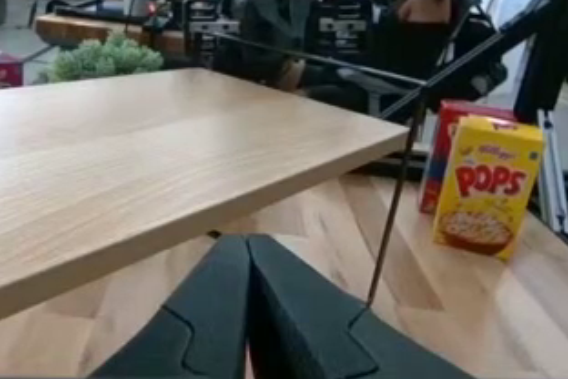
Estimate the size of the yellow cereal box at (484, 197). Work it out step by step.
Actual span ≈ 13.2 cm
Edge pixels: (471, 251), (504, 120)
Span in the image = √((504 − 471)² + (251 − 120)²) = 135 px
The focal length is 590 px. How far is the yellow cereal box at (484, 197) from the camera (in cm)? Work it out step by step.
Depth = focal length × actual span ÷ span in the image = 590 × 13.2 ÷ 135 = 57.7 cm
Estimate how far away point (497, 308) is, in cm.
49.0
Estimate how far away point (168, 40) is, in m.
1.73
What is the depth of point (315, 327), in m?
0.07
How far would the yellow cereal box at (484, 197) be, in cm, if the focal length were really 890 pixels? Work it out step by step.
Depth = focal length × actual span ÷ span in the image = 890 × 13.2 ÷ 135 = 87.0 cm
